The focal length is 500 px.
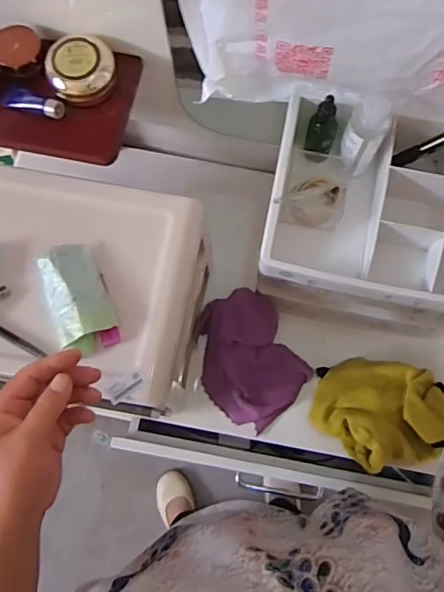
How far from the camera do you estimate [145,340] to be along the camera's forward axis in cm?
51.9

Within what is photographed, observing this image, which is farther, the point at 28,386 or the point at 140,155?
the point at 140,155

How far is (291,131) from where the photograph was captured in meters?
0.527

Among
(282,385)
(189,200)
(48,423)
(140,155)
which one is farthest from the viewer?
(140,155)

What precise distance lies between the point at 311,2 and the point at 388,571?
1.367 ft

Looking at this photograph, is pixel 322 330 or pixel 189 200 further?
pixel 322 330

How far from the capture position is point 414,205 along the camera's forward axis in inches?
23.41

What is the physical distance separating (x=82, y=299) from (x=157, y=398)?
0.413ft

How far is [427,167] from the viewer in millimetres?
604

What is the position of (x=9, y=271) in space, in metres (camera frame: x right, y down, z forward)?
(-0.226, -0.026, 0.551)

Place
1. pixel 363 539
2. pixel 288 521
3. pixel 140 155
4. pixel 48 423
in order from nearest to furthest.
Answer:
pixel 363 539 < pixel 48 423 < pixel 288 521 < pixel 140 155

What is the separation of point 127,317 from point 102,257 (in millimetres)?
73

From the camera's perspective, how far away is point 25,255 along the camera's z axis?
551 mm

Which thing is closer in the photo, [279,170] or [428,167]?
[279,170]

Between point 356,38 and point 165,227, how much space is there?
0.861 ft

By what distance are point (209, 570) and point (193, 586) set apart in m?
0.023

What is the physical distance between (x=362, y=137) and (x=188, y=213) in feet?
0.668

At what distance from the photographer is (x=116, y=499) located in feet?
4.664

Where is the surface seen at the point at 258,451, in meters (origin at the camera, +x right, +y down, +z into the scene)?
(0.057, 0.244, 0.776)

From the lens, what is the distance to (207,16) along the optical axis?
464 mm

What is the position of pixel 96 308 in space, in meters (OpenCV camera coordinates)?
(-0.127, 0.013, 0.518)

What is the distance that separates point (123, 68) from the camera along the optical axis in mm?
557

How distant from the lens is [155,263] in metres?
0.542
